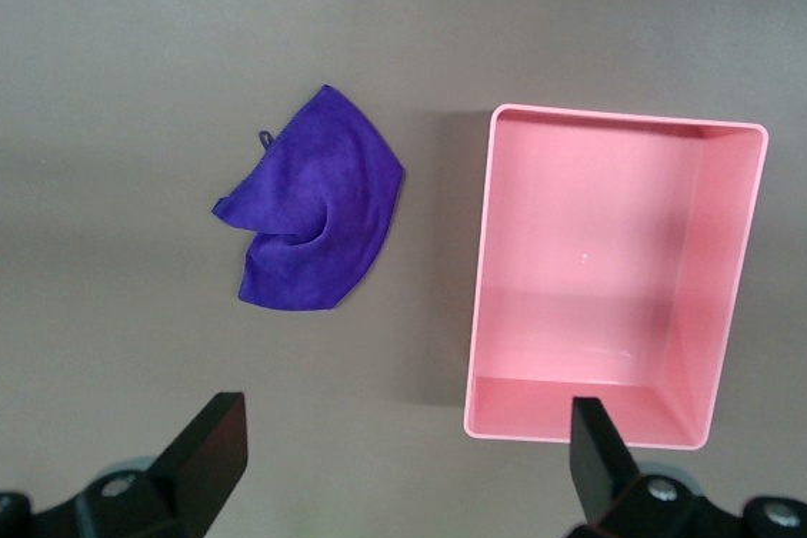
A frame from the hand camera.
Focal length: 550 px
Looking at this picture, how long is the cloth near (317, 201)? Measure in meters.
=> 0.238m.
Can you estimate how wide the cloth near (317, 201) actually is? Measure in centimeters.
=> 15.7cm.
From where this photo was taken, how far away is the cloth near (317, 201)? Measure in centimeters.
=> 56.3cm.
